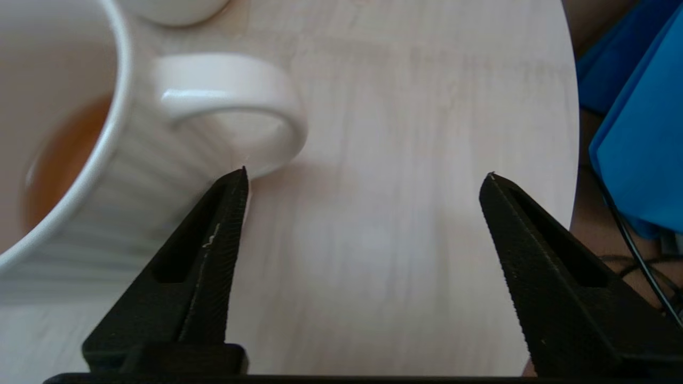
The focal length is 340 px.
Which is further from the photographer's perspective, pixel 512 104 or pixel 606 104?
pixel 606 104

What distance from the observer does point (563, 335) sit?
0.245 ft

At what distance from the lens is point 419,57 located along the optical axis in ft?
0.569

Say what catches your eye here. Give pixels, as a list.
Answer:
- cup (96, 175)

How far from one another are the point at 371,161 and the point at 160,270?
106 mm

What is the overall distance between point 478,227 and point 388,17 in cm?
11.8

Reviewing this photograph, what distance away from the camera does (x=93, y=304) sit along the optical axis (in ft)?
0.504

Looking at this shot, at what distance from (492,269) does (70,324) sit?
0.186 metres

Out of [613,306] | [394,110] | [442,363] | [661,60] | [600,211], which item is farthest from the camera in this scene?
[600,211]

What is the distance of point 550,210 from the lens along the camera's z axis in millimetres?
147

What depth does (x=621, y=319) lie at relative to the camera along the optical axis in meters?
0.067

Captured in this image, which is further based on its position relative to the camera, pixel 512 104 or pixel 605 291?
pixel 512 104

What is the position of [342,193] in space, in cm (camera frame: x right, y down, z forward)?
(0.0, 0.0, 15.8)

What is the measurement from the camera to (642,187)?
34.9cm

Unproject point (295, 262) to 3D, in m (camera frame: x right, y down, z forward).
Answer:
(-0.021, 0.030, 0.152)

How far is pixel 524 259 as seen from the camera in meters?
0.090

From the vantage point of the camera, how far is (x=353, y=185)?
15.9 centimetres

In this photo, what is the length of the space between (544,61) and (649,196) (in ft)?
0.969
